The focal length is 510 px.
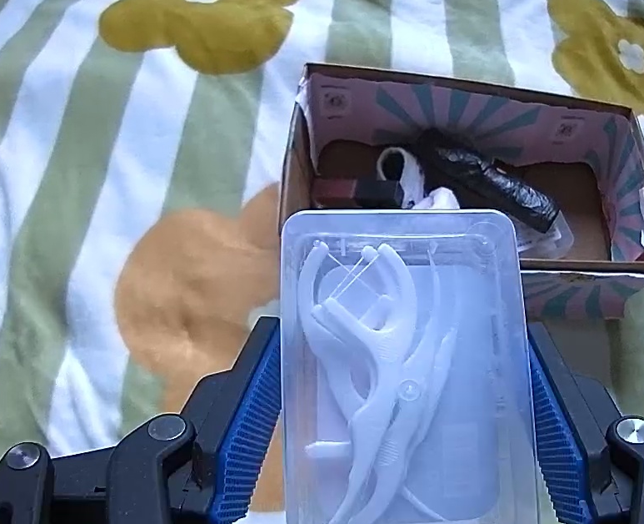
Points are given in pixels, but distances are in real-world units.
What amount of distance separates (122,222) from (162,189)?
0.05 meters

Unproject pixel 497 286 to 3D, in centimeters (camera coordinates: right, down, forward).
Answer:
(4.1, 0.6, 11.5)

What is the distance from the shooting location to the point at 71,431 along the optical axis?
1.269ft

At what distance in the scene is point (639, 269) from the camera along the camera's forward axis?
0.37m

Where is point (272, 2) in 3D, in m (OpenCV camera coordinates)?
(-0.075, -0.338, 0.615)

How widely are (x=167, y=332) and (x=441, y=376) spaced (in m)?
0.37

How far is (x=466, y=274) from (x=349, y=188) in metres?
0.37

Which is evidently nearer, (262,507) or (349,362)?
(349,362)

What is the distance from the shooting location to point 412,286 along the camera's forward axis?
0.12 meters

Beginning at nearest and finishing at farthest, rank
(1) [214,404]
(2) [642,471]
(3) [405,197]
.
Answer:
1. (2) [642,471]
2. (1) [214,404]
3. (3) [405,197]

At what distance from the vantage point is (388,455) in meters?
0.11

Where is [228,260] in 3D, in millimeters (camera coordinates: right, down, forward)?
(-87, 0, 471)

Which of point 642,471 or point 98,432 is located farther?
point 98,432

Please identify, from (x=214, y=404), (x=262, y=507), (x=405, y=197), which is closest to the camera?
(x=214, y=404)

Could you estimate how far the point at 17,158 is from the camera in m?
0.51

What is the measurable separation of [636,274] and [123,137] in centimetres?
52.5

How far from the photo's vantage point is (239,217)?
492mm

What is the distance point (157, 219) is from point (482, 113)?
0.33 m

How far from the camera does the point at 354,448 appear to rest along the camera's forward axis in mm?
109

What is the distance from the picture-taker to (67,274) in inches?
17.89

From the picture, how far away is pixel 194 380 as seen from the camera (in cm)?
41.7

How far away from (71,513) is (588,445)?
3.57 inches

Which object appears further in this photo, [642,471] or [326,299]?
[326,299]
